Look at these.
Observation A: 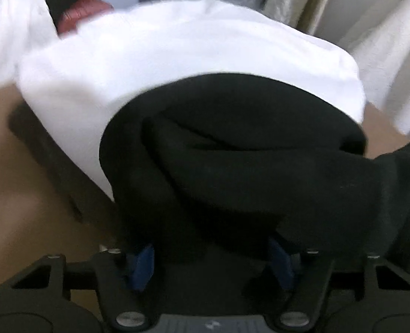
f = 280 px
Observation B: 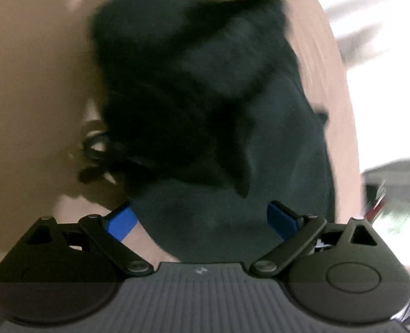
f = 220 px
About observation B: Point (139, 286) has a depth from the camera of 2.1in.
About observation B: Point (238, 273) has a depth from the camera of 2.4in.
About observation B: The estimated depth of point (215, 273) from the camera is 2.4in.
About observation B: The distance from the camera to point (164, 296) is 2.0in.
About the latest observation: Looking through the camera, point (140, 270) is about 2.4in away.
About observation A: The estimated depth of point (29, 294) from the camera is 2.5in.
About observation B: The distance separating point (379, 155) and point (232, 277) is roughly 38.3in.
